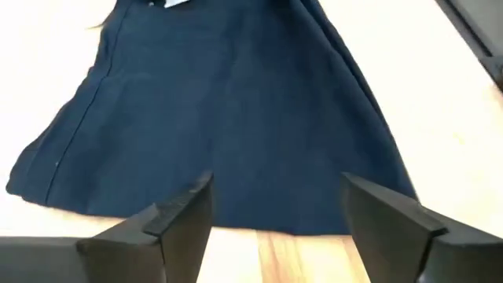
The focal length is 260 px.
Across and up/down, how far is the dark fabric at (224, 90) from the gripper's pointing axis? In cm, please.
3.3 centimeters left; 2.8 centimeters up.
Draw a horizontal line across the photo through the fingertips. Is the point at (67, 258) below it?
Yes.
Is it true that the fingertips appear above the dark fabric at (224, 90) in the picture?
No.
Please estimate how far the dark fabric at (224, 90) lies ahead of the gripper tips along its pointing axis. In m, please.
0.099 meters.
